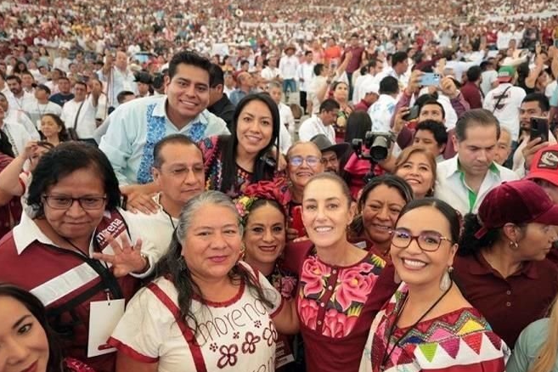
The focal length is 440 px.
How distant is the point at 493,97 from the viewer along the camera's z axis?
5.87m

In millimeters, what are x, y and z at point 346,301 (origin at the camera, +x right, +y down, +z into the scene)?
(297, 507, 1878)

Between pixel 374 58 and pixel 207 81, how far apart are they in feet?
31.1

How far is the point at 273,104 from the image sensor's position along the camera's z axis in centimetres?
291

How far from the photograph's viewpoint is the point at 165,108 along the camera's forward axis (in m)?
3.27

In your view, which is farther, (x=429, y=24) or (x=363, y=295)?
(x=429, y=24)

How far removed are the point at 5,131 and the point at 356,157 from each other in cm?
531

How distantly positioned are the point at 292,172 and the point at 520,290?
1.50 meters

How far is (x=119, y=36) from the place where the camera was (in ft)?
81.2

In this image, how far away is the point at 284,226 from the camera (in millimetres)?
2245

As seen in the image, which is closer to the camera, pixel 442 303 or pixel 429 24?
pixel 442 303

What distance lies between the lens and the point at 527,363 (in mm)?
1644

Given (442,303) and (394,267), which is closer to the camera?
(442,303)

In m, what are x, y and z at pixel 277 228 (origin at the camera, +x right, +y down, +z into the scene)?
(0.00, 0.21, 2.20)

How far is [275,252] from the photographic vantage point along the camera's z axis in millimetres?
2190

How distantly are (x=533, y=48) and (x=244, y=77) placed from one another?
10.9 m

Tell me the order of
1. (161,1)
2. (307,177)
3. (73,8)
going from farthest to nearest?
(161,1)
(73,8)
(307,177)

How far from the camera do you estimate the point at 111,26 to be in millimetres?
27417

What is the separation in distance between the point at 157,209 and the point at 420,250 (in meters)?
1.38

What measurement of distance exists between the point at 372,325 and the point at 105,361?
1119 millimetres

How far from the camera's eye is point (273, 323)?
6.33 ft

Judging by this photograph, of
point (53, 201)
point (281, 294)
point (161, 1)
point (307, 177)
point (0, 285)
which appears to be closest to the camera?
point (0, 285)

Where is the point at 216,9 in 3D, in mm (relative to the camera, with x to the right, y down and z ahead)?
(-4890, -14000, 36493)
